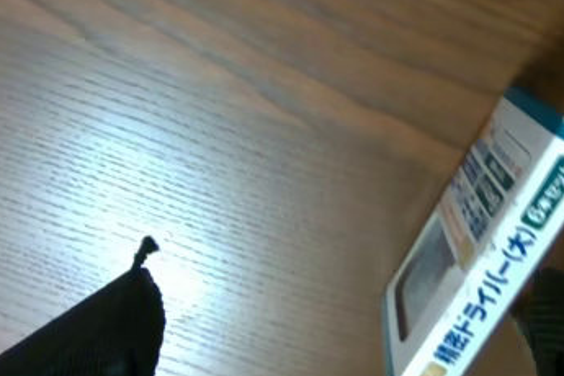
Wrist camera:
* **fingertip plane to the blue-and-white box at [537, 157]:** 93 mm
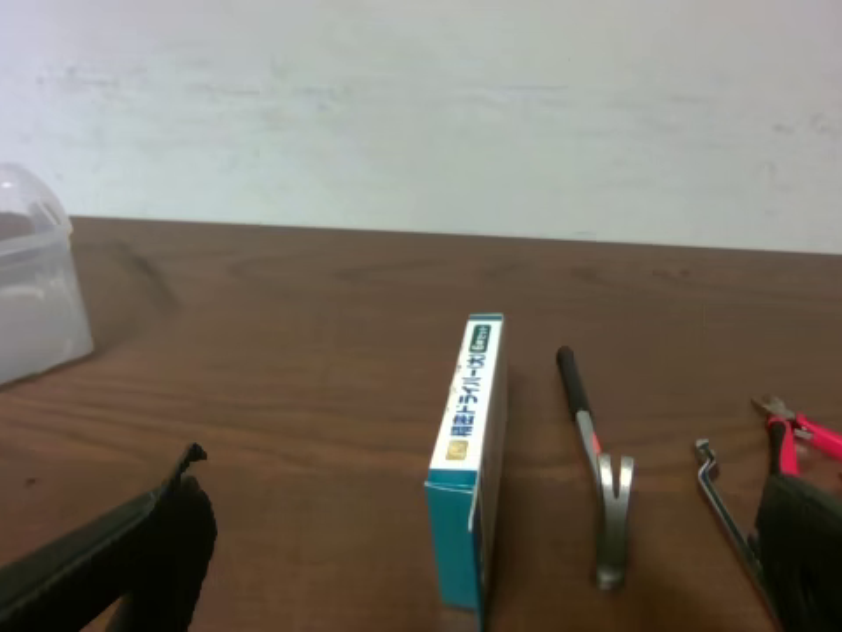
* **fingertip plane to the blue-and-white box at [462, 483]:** 101 mm
